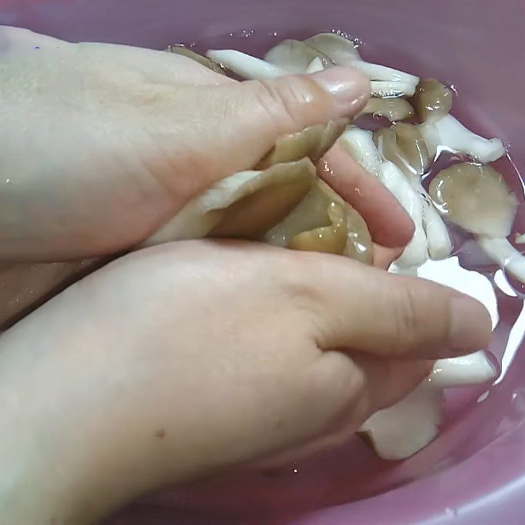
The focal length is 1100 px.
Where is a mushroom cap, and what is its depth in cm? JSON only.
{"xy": [323, 227], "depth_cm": 32.4}
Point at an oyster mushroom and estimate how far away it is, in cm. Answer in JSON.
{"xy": [241, 204], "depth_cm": 31.1}
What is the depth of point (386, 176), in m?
0.46
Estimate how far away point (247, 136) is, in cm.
32.1
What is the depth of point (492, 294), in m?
0.45
